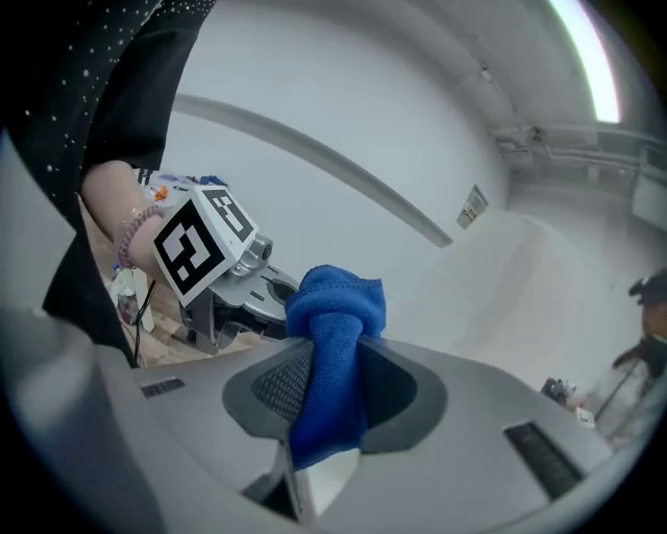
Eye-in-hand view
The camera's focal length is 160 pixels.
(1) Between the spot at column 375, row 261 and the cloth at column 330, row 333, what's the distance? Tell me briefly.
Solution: Somewhere around 69.2in.
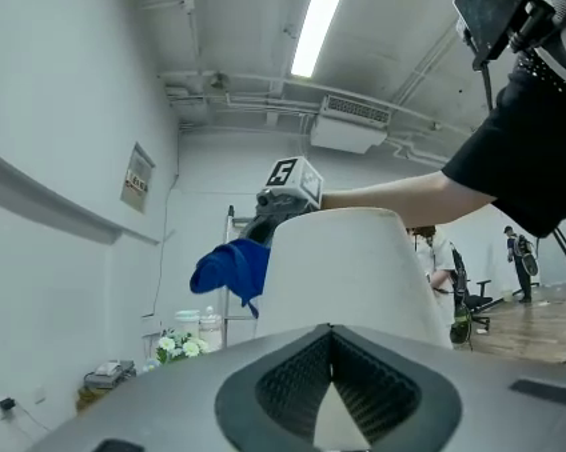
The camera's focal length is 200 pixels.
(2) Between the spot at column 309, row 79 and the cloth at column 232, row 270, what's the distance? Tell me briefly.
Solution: Somewhere around 113.0in.
